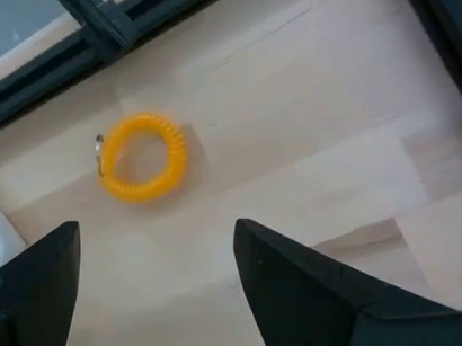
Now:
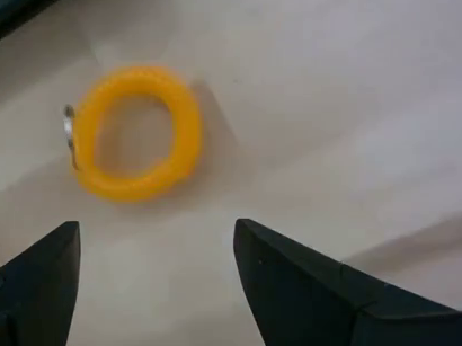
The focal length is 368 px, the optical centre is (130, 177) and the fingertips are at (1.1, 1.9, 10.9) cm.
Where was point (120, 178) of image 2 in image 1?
[131, 185]
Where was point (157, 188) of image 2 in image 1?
[154, 193]
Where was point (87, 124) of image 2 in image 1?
[111, 147]
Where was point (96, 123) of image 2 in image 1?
[117, 147]
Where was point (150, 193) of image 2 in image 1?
[150, 196]
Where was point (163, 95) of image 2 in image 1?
[162, 132]
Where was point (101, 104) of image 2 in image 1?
[121, 135]
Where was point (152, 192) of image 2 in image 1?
[151, 196]
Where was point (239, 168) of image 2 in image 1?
[214, 183]
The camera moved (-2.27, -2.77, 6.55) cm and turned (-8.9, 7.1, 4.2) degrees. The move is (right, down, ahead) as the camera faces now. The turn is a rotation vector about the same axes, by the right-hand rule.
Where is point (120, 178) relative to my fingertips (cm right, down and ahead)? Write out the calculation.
Match in image 1: (131, 185)
Lens distortion: small
With the camera's turn undone = (131, 185) rotated by (8.9, -7.1, -4.2) degrees = (83, 129)
Shift in y = 129 - 178 = -49 px
Pixels from centre = 129 - 177 = -48 px
Depth = (focal length × move down - pixels from centre × move ahead) / shift = (368 × (-2.77) - (-48) × 6.55) / (-49) = (-1019.36 - (-314.4)) / (-49) = -704.96 / (-49) = 14.4 cm
Right of the camera = (x - centre x) × depth / focal length = (120 - 130) × 14.4 / 368 = -0.4 cm
Down from the camera = (y - centre y) × depth / focal length = (178 - 177) × 14.4 / 368 = 0.0 cm
Offset = (right, down, depth) - fingertips = (-0.4, 0.0, 14.4) - (1.1, 1.9, 10.9) = (-1.5, -1.9, 3.5) cm
Would closing now pinch that exact spot? no
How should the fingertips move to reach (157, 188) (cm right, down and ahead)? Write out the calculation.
Match in image 1: (154, 193)
Lens distortion: small
With the camera's turn undone = (154, 193) rotated by (8.9, -7.1, -4.2) degrees = (107, 136)
Shift in y = 136 - 188 = -52 px
Pixels from centre = 136 - 177 = -41 px
Depth = (focal length × move down - pixels from centre × move ahead) / shift = (368 × (-2.77) - (-41) × 6.55) / (-52) = (-1019.36 - (-268.55)) / (-52) = -750.81 / (-52) = 14.4 cm
Right of the camera = (x - centre x) × depth / focal length = (157 - 130) × 14.4 / 368 = 1.1 cm
Down from the camera = (y - centre y) × depth / focal length = (188 - 177) × 14.4 / 368 = 0.4 cm
Offset = (right, down, depth) - fingertips = (1.1, 0.4, 14.4) - (1.1, 1.9, 10.9) = (0.0, -1.5, 3.5) cm
Would closing now pinch that exact spot? no
